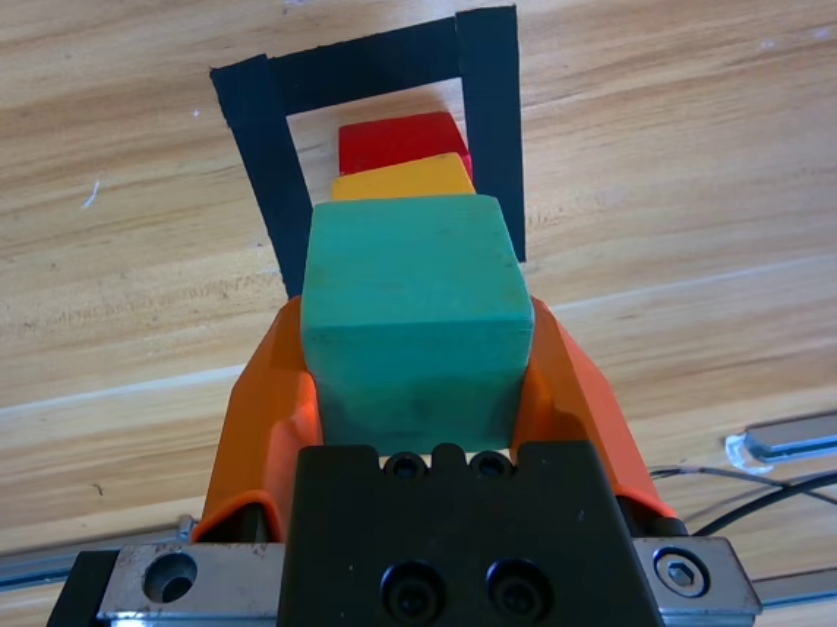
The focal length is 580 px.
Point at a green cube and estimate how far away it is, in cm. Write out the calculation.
Pixel: (411, 317)
Edge pixels: (301, 328), (532, 320)
Size in the image = √((532 − 301)² + (328 − 320)²) = 231 px
Real size ≈ 4.1 cm
Distance from the camera = focal length × real size / size in the image = 580 × 4.1 / 231 = 10.3 cm
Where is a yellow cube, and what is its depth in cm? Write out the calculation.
Pixel: (403, 181)
Edge pixels: (336, 180), (466, 172)
Size in the image = √((466 − 336)² + (180 − 172)²) = 130 px
Real size ≈ 3.8 cm
Distance from the camera = focal length × real size / size in the image = 580 × 3.8 / 130 = 17.0 cm
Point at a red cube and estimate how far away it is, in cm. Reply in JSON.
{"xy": [400, 141], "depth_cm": 18.9}
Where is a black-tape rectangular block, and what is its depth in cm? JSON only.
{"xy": [362, 65], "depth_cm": 19.3}
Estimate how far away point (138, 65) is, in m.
0.189
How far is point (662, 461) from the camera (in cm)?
33.3
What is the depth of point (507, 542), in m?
0.067
